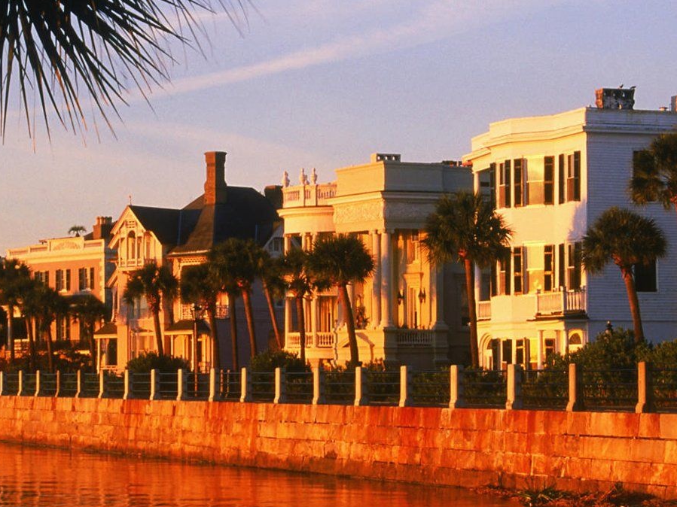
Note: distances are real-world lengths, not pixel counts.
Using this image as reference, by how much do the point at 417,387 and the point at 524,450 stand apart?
5531 millimetres

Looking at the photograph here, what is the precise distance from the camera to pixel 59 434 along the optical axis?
5668cm

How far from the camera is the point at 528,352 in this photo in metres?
54.0

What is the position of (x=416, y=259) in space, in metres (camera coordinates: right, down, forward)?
(3.22, 0.24, 67.01)

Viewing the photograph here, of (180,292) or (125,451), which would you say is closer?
(125,451)

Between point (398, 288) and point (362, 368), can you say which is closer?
point (362, 368)

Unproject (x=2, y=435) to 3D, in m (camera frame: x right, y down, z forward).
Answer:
(-13.59, 7.36, 63.93)

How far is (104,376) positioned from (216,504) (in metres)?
26.0

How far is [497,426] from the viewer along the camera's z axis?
31734mm

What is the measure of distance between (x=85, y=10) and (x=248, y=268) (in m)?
64.6

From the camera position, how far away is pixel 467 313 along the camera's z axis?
219ft

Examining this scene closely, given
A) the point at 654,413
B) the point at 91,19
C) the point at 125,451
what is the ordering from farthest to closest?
the point at 125,451 → the point at 654,413 → the point at 91,19

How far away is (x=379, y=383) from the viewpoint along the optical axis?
3736 centimetres

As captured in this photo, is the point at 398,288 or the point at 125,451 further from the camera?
the point at 398,288

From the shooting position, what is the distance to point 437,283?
66.2 m

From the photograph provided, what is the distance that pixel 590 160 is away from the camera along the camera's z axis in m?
51.9

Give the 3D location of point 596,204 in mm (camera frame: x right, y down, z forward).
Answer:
(8249, -1577, 51933)

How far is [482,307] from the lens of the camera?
57004 mm

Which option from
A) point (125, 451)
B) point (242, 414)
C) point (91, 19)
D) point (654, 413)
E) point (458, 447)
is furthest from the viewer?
point (125, 451)

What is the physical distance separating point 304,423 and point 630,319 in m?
17.8

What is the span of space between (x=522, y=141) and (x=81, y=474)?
21.1 metres

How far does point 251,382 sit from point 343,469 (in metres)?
7.76
